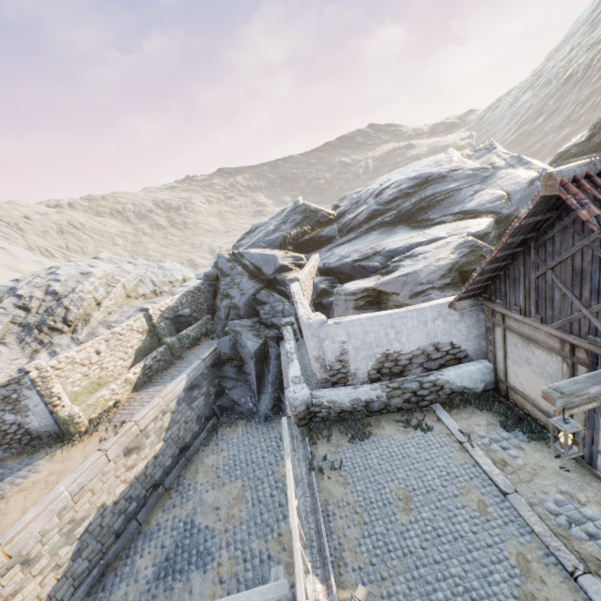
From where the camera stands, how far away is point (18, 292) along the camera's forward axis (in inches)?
797

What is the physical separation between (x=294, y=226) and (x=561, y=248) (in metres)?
19.3

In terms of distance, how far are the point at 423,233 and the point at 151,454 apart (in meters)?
17.3

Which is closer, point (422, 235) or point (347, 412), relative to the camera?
point (347, 412)

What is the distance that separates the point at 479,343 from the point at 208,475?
39.0ft

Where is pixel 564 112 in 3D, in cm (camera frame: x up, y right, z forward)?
(4398, 6174, 7019)

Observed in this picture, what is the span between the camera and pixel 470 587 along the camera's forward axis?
4.96 metres

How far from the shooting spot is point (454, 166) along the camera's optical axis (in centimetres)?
2084

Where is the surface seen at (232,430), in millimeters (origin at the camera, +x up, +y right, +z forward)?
(-6607, -3459, 15266)

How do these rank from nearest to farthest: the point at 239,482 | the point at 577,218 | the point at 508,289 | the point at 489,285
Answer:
the point at 577,218, the point at 508,289, the point at 489,285, the point at 239,482

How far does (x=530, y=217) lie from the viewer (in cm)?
496

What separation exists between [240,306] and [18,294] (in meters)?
15.7

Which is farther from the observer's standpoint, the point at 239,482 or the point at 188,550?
the point at 239,482

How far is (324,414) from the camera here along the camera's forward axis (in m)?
9.23

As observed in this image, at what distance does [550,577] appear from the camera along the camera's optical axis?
4.83m

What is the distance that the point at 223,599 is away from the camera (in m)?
5.85

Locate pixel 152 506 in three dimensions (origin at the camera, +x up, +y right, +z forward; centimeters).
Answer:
(-825, -592, 1203)

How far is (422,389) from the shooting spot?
8766 mm

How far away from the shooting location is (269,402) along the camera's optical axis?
49.6 feet

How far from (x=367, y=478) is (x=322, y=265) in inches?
534

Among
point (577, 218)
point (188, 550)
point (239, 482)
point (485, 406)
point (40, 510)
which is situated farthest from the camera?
point (239, 482)

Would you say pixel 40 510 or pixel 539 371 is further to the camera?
pixel 40 510

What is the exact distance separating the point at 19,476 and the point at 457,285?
17.6m
